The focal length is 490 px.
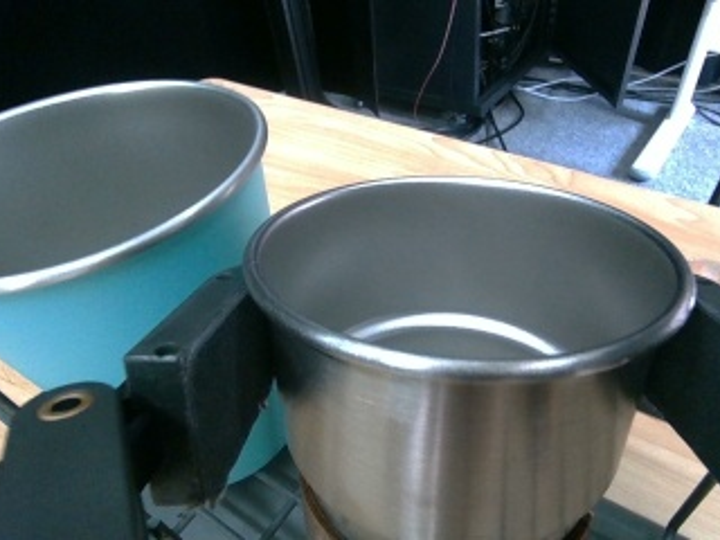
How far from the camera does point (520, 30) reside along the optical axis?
5.617ft

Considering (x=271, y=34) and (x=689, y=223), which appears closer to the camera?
(x=689, y=223)

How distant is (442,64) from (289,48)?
0.462m

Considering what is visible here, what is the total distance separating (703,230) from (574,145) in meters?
1.362

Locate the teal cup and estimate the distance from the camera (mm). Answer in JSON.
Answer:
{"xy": [73, 226], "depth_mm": 154}

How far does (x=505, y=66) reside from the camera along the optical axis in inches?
67.69

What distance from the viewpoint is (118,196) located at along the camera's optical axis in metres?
0.157

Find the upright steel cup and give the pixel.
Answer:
(457, 338)

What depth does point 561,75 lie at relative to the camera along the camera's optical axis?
188.6 centimetres

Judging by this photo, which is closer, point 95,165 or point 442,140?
point 95,165

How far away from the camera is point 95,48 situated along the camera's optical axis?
3.928ft

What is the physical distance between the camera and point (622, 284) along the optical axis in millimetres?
93

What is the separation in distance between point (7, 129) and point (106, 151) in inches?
0.90

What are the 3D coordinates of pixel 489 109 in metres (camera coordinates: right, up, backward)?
(0.463, 0.573, -1.704)

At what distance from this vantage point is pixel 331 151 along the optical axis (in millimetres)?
427

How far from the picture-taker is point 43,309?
94mm

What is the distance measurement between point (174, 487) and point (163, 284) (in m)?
0.043

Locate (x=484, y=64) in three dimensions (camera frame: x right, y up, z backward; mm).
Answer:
(429, 704, -1635)

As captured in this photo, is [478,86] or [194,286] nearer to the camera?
[194,286]
